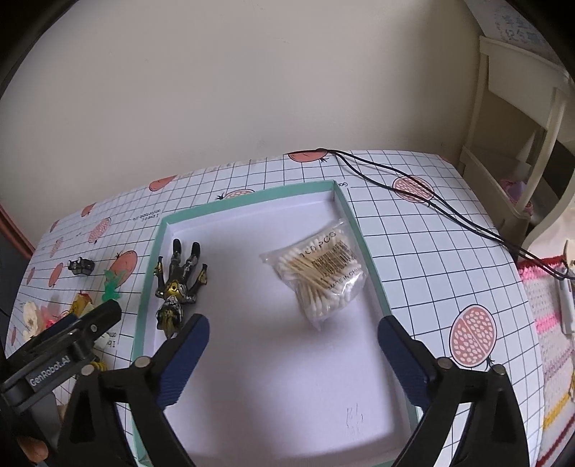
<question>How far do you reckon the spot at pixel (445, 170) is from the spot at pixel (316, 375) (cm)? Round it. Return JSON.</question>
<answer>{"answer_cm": 38}</answer>
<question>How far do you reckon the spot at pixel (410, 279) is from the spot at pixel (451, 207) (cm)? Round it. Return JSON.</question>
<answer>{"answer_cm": 14}</answer>
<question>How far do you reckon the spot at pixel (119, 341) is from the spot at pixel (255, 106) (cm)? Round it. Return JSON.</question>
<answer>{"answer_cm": 42}</answer>
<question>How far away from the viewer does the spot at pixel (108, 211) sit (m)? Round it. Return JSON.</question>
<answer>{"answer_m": 0.36}</answer>
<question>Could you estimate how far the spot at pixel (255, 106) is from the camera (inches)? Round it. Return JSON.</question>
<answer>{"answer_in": 13}</answer>
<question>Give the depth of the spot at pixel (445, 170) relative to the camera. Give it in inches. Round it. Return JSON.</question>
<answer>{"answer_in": 12}</answer>
